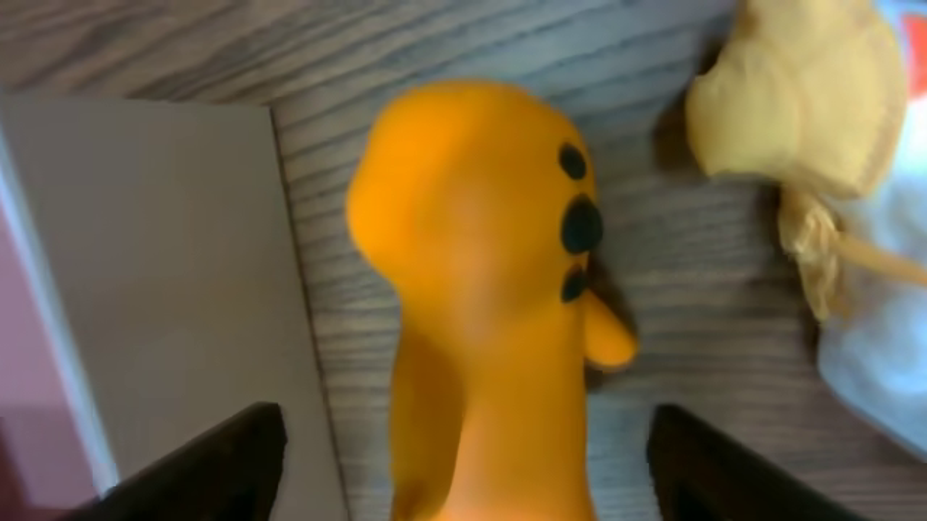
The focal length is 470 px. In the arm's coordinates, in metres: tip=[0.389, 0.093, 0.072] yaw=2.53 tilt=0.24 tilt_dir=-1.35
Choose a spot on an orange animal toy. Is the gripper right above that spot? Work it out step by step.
Orange animal toy: at (478, 275)
Where the gripper would land: (470, 389)
Error right in the image ≈ 0.001 m
Error up in the image ≈ 0.028 m
Image right, in the arm's axes = (cos(yaw), sin(yaw)) = (cos(2.53), sin(2.53)) = (-0.819, 0.574)
Image up, in the arm's axes = (-sin(yaw), cos(yaw)) = (-0.574, -0.819)
Move = error right × image right + error up × image up = 0.001 × (-0.819, 0.574) + 0.028 × (-0.574, -0.819) = (-0.017, -0.022) m
Goal = tip + move = (0.389, 0.093) + (-0.017, -0.022) = (0.372, 0.071) m
Length of the move = √((-0.017)² + (-0.022)²) = 0.028 m
Lined up (within 0.02 m)? 0.028 ≥ 0.02, so no
